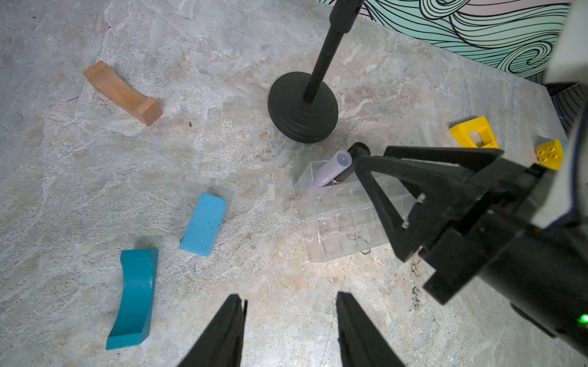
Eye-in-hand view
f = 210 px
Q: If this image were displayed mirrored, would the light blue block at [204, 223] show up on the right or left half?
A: right
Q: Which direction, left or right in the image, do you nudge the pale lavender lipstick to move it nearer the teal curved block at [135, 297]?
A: left
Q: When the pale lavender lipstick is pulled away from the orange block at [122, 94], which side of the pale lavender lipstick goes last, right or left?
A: left
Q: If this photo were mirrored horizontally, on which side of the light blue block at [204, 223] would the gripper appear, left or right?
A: left
